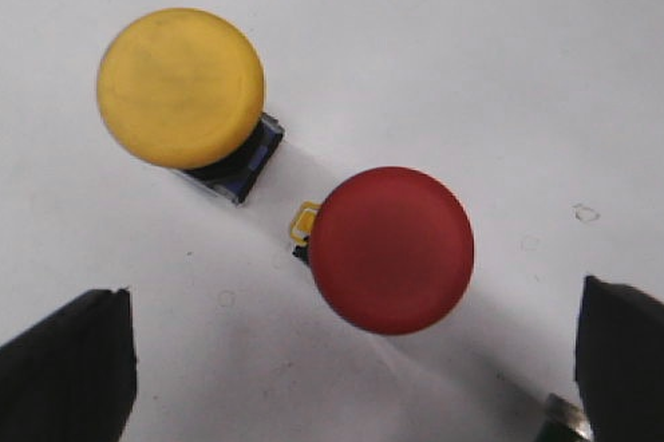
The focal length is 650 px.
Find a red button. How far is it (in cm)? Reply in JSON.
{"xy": [394, 247], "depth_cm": 15.0}
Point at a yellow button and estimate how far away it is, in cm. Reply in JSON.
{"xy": [178, 87], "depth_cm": 15.1}
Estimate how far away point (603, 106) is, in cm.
24.1
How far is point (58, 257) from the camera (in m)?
0.213
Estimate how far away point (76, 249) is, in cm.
21.4
